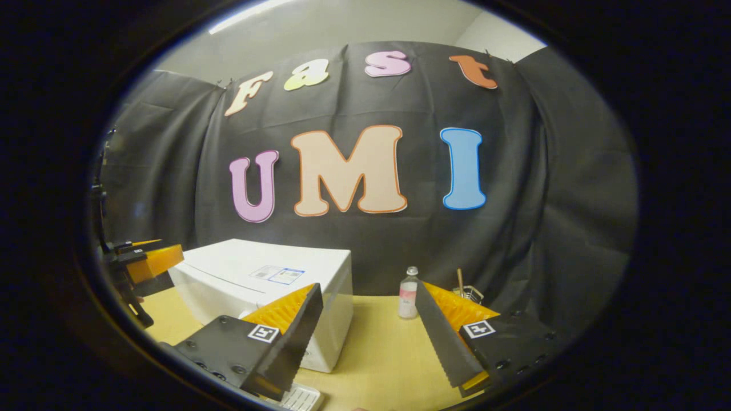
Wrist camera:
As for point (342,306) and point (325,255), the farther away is point (325,255).
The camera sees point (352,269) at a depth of 23.7 inches.
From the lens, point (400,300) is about 17.9 inches away.
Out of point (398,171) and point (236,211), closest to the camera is point (398,171).
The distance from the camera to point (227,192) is 25.8 inches.
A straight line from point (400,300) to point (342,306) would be 7.1 inches long.
